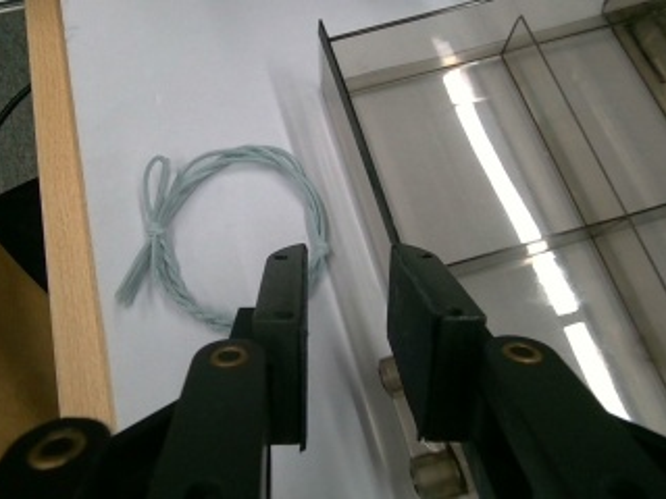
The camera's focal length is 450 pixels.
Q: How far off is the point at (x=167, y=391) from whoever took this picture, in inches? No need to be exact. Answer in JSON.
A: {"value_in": 5}
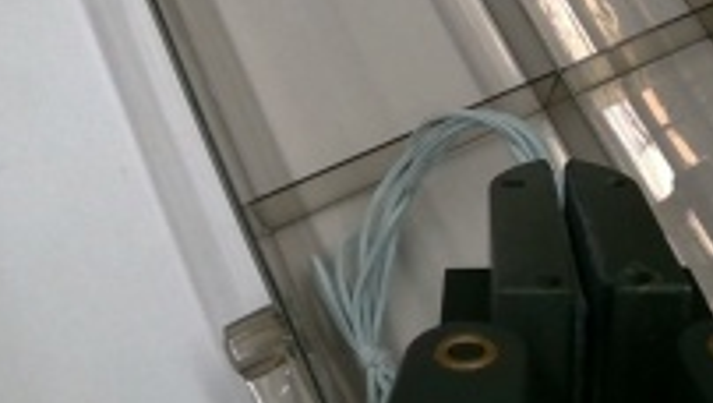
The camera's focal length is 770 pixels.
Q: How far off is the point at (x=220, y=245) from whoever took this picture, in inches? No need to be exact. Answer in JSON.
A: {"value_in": 6}
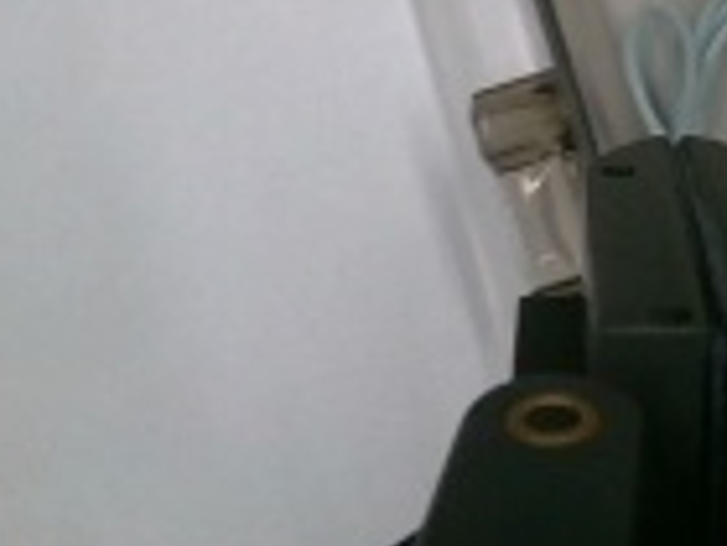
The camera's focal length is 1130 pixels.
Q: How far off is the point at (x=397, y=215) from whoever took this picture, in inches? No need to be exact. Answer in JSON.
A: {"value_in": 6}
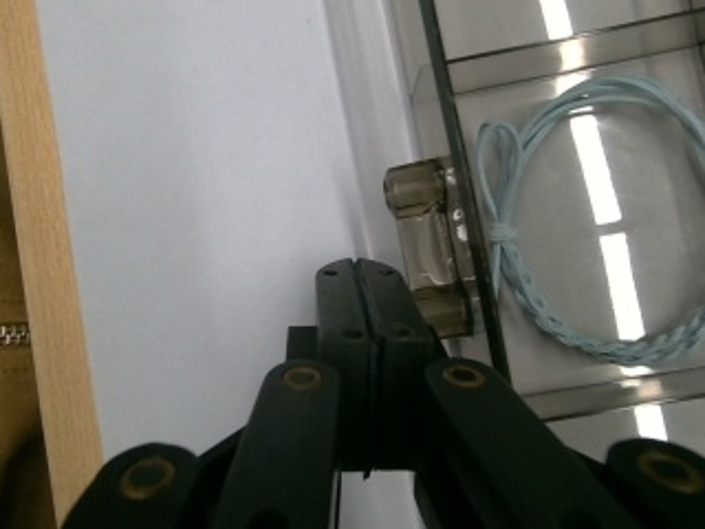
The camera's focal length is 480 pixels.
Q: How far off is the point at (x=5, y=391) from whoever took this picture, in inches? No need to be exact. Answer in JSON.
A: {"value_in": 6}
